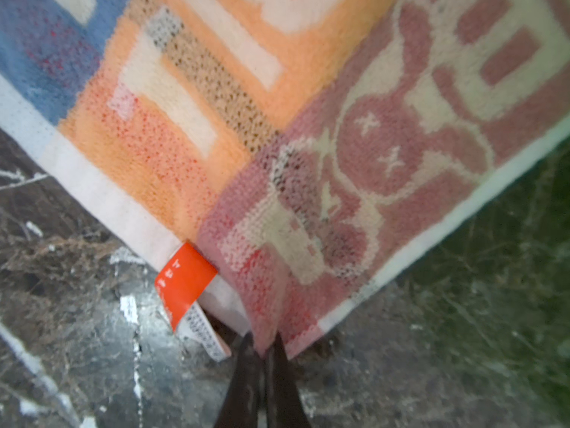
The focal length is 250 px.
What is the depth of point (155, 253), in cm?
9.3
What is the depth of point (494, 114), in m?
0.083
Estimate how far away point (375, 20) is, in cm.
7.7
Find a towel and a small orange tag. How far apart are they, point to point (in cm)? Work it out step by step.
Towel: pixel (296, 122), depth ≈ 7.8 cm
Small orange tag: pixel (188, 273), depth ≈ 8.5 cm
Difference across the image ≈ 5.7 cm
Depth difference = 8.5 - 7.8 = 0.7 cm
Distance = √(difference across the image² + depth difference²) = √(5.7² + 0.7²) = 5.7 cm
